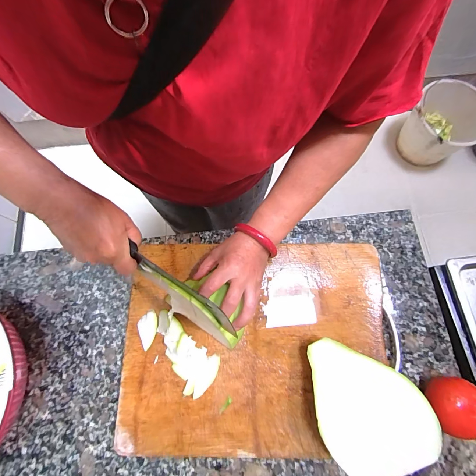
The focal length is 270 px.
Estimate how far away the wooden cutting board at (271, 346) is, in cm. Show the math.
Opposite edges: (122, 357), (387, 357)
True span: about 40.6 cm
Span in the image = 387 - 122 = 265 px
Distance = focal length * true span / span in the image = 270 * 40.6 / 265 = 41.4 cm
